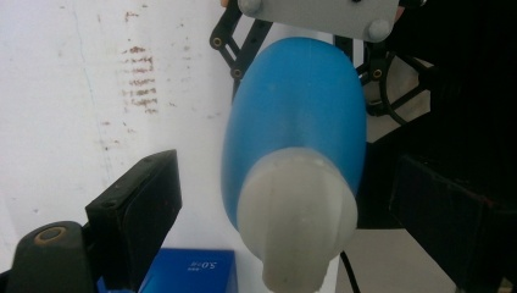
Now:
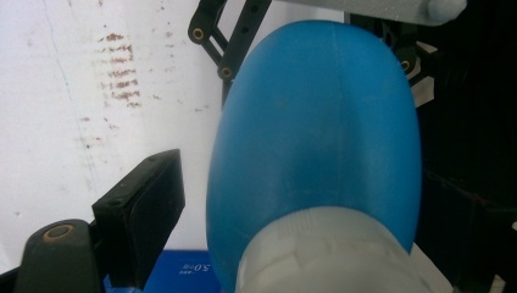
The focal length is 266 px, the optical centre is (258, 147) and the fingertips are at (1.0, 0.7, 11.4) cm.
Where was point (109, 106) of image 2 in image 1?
[128, 112]
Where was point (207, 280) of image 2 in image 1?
[215, 277]
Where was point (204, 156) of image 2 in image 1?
[215, 158]
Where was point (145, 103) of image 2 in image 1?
[162, 109]
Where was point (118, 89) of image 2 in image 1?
[138, 96]
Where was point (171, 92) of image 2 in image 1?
[186, 100]
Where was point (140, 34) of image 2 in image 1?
[161, 48]
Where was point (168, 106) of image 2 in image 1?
[183, 113]
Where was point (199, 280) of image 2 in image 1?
[207, 276]
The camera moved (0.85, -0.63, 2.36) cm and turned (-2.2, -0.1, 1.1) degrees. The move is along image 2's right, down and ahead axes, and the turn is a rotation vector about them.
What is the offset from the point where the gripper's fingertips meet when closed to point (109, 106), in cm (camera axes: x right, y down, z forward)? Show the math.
Match in image 1: (128, 112)
Lens distortion: small
With the camera's turn undone = (128, 112) rotated by (2.2, 0.1, -1.1) degrees = (127, 104)
Parallax in x = 127 − 109 = 18 px
Pixels from centre = 127 − 258 = -131 px
Depth = (focal length × move right − pixels from centre × move ahead) ÷ parallax = (266 × 0.85 − (-131) × 2.36) ÷ 18 = (226.1 − (-309.16)) ÷ 18 = 535.26 ÷ 18 = 29.7 cm
Right of the camera ≈ -16.9 cm
Down from the camera ≈ -4.5 cm
Offset = (right, down, depth) − fingertips = (-16.9, -4.5, 29.7) − (1.0, 0.7, 11.4) = (-17.9, -5.2, 18.3) cm
Between the fingers? no
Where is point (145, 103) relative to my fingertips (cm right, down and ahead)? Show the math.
Match in image 1: (162, 109)
Lens distortion: small
With the camera's turn undone = (162, 109) rotated by (2.2, 0.1, -1.1) degrees = (161, 100)
Parallax in x = 161 − 145 = 16 px
Pixels from centre = 161 − 258 = -97 px
Depth = (focal length × move right − pixels from centre × move ahead) ÷ parallax = (266 × 0.85 − (-97) × 2.36) ÷ 16 = (226.1 − (-228.92)) ÷ 16 = 455.02 ÷ 16 = 28.4 cm
Right of the camera = (x − centre x) × depth ÷ focal length = (145 − 258) × 28.4 ÷ 266 = -12.1 cm
Down from the camera = (y − centre y) × depth ÷ focal length = (103 − 147) × 28.4 ÷ 266 = -4.7 cm
Offset = (right, down, depth) − fingertips = (-12.1, -4.7, 28.4) − (1.0, 0.7, 11.4) = (-13.1, -5.4, 17.0) cm
Between the fingers? no
